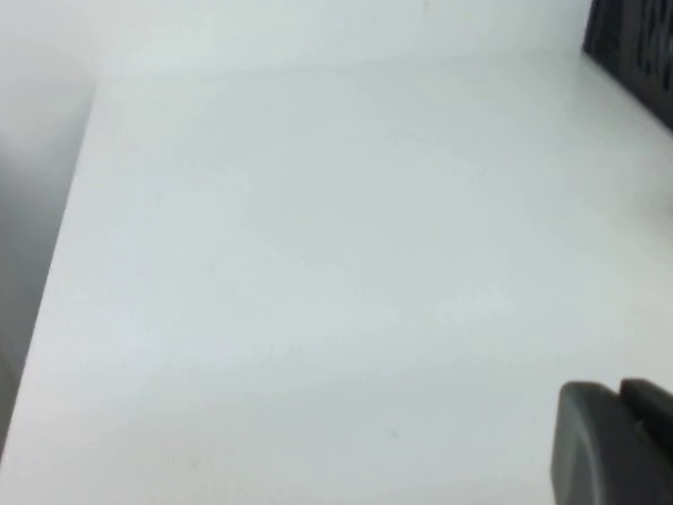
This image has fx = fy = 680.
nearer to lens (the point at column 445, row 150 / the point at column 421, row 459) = point at column 421, row 459
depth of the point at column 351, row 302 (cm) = 35.2
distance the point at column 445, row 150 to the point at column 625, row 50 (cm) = 18.7
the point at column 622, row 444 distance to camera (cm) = 8.7
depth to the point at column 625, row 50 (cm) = 54.0
